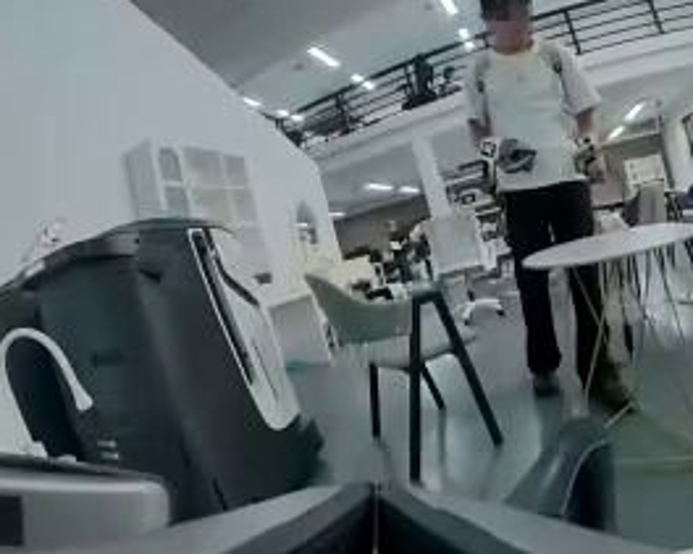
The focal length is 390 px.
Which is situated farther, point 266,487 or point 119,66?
point 119,66

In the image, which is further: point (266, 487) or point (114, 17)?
point (114, 17)

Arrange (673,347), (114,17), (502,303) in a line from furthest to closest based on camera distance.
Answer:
(502,303), (114,17), (673,347)

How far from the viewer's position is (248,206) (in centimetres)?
307.7

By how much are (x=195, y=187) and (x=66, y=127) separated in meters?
0.899

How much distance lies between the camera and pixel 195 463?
1.001 m

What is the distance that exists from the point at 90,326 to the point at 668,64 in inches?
228.28

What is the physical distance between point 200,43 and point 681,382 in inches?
256.87

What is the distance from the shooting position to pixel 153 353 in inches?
39.03

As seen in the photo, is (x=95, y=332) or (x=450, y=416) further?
(x=450, y=416)

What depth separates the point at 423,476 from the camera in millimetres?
1209

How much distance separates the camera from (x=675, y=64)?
11.396ft

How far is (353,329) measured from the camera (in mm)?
1244

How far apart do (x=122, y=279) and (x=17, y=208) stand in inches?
51.28

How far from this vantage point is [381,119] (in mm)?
5298

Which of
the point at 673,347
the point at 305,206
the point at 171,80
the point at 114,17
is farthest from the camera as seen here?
the point at 305,206

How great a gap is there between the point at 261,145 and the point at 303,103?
3298 mm

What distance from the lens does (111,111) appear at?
2.257 metres

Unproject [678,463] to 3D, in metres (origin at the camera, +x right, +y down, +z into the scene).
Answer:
(0.916, 0.518, 0.821)

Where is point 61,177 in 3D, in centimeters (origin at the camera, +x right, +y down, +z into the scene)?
(-156.7, -55.1, 191.8)

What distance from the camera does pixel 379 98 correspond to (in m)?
5.442

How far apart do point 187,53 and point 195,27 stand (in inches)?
110.71

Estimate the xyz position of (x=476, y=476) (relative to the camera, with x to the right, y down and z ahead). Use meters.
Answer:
(0.405, 0.633, 1.127)
